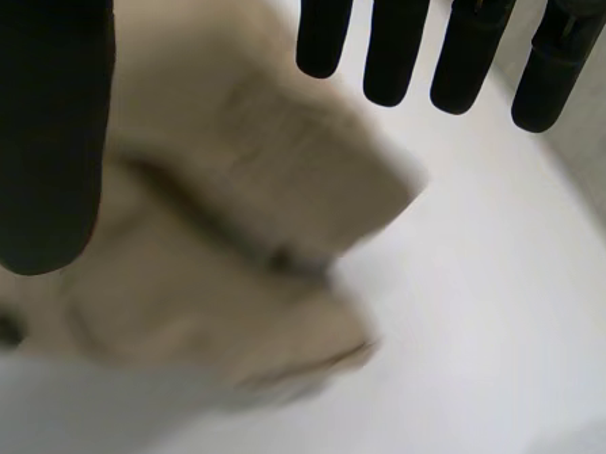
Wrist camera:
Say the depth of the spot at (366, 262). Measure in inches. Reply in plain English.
About 13.5 inches.
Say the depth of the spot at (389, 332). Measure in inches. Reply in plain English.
About 12.5 inches.
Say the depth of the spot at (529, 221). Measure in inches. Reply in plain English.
About 20.9 inches.
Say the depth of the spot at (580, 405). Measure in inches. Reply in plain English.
About 15.8 inches.
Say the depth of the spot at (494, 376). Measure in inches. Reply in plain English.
About 14.0 inches.
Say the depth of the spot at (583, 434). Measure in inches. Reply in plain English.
About 15.1 inches.
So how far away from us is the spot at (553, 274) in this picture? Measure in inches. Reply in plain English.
About 19.5 inches from the camera.
